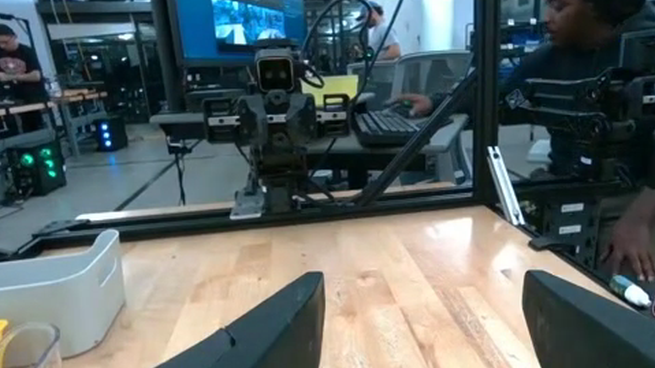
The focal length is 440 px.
the white bin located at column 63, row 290 lateral displacement from the jaws (centimetres; count right as positive) = -29
TCP vertical move in camera frame for the white bin = down
the white bin distance along gripper axis (centimetres) = 24
